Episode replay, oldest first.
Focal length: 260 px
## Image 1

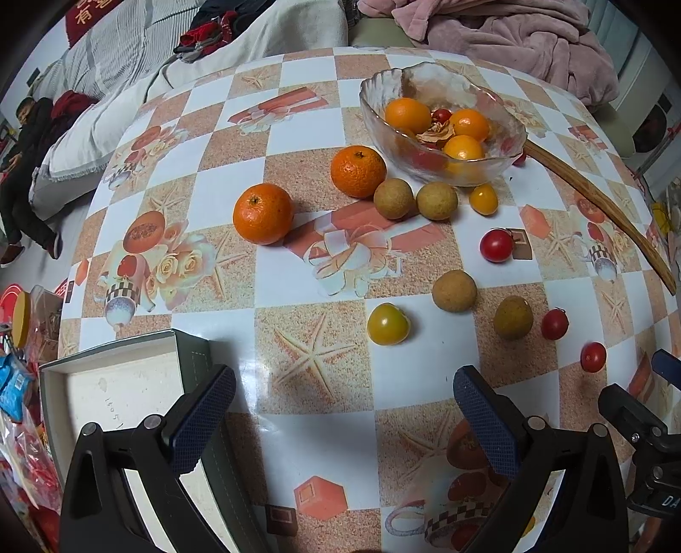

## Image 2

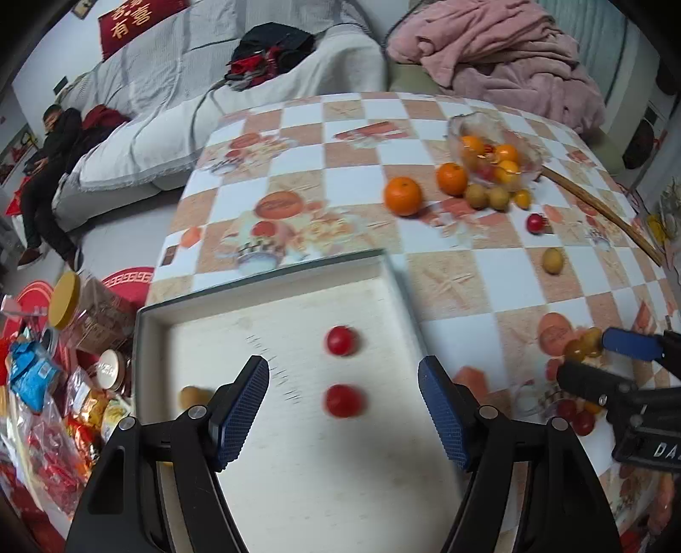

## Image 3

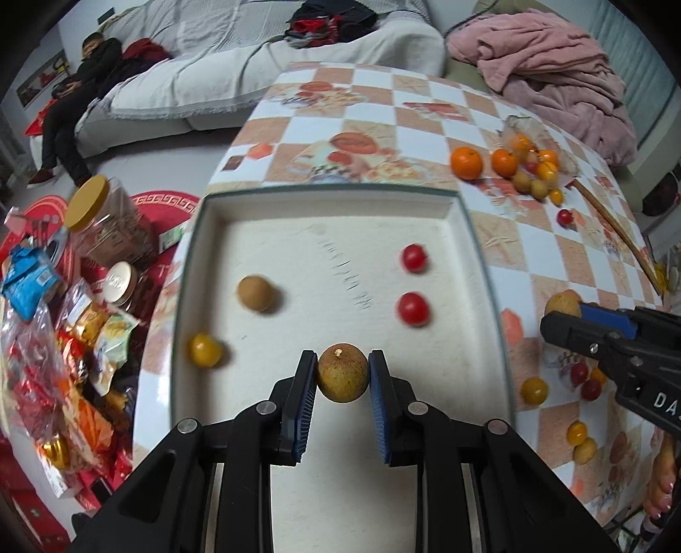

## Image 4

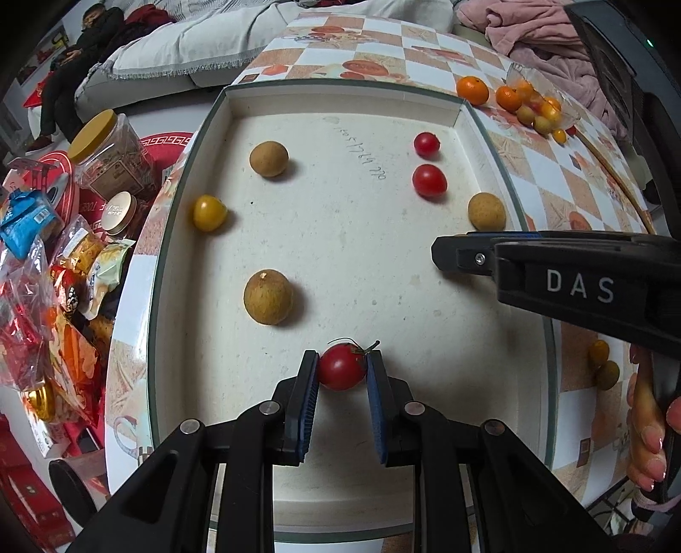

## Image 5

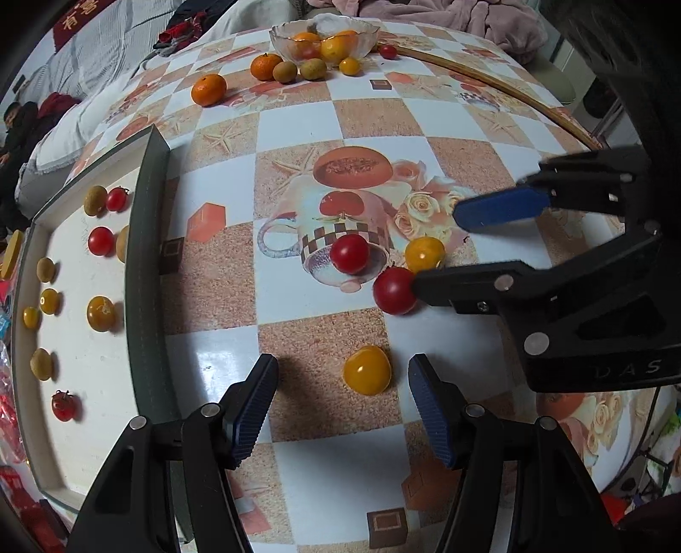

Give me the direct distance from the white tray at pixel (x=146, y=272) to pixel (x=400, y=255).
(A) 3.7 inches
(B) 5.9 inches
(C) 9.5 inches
B
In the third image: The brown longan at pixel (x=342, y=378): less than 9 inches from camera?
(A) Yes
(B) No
A
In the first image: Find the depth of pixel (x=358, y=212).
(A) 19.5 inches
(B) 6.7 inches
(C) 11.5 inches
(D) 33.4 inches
B
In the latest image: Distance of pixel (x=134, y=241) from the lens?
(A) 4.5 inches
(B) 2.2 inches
A
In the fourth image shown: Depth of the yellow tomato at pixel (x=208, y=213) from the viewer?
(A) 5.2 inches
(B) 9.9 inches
A
